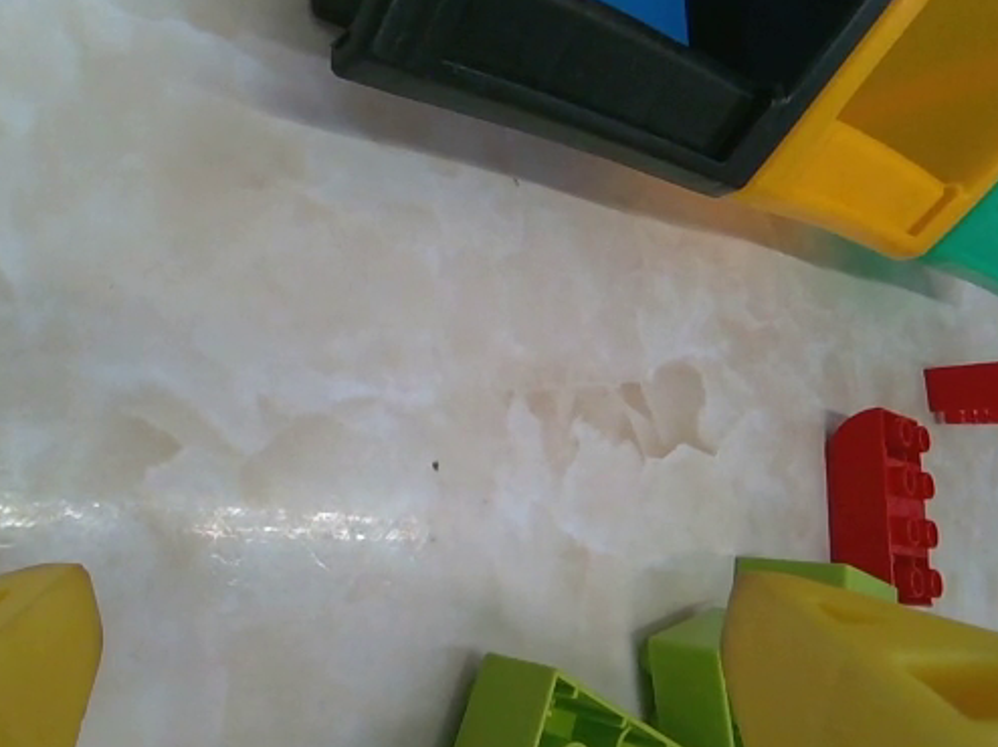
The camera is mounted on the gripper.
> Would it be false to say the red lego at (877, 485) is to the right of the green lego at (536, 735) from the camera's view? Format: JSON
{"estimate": "no"}
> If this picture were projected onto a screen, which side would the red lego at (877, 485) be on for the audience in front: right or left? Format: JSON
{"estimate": "right"}
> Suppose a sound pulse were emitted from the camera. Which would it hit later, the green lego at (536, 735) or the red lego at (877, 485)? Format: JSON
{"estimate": "the red lego"}
